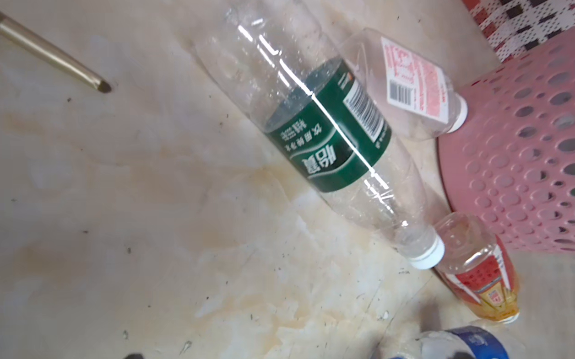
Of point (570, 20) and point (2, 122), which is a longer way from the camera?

point (570, 20)

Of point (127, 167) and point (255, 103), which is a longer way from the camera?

point (255, 103)

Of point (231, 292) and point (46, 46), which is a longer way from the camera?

point (231, 292)

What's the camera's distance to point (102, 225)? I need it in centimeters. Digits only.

15.1

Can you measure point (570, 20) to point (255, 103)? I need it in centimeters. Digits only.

60.5

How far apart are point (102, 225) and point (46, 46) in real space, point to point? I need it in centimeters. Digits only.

8.1

